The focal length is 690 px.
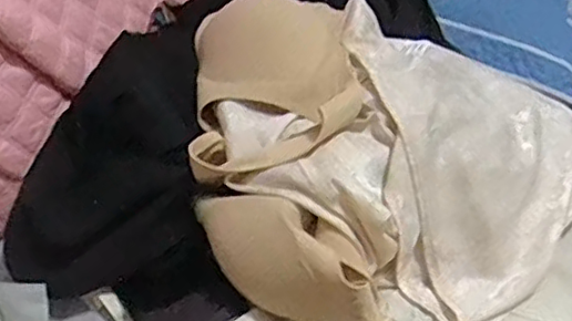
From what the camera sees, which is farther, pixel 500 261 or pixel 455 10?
pixel 455 10

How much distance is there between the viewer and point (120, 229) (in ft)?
1.785

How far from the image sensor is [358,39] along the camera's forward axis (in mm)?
584

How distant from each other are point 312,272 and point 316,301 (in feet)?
0.079

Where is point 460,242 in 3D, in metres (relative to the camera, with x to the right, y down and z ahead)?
(0.128, 0.061, 0.516)

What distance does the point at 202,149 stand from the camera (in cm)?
53.1

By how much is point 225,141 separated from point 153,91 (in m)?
0.122

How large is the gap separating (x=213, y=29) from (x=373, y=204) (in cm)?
26.4

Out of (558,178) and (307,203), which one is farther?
(558,178)

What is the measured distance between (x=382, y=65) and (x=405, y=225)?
0.133 meters

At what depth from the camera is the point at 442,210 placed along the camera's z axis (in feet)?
1.688

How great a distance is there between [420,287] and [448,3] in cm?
38.5

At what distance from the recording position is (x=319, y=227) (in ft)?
1.587

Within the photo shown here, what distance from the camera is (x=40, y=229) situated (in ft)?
1.763

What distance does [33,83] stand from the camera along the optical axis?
59.4 centimetres

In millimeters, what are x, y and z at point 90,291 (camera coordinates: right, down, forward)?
(-152, 102, 532)

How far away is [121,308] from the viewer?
1.721 feet

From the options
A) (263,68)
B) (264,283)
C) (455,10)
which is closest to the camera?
(264,283)

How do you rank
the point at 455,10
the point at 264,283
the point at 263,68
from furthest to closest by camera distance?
1. the point at 455,10
2. the point at 263,68
3. the point at 264,283

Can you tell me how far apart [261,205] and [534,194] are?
8.56 inches

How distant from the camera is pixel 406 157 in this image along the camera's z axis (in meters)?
0.511

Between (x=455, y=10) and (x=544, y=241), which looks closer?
(x=544, y=241)

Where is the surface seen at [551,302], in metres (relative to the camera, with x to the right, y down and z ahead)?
(0.190, 0.102, 0.508)
